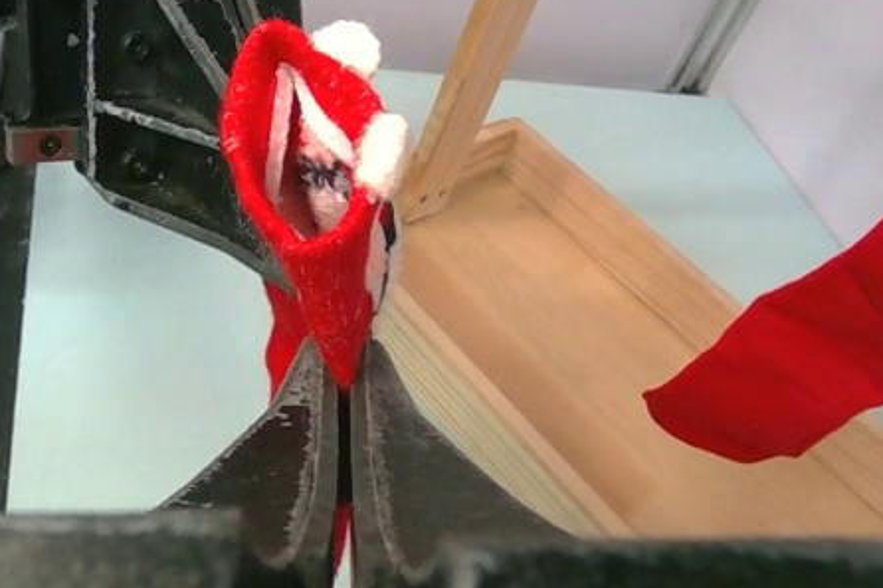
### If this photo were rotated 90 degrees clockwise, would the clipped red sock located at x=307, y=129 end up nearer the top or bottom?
top

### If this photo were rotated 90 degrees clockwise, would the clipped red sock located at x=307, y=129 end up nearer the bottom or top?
top

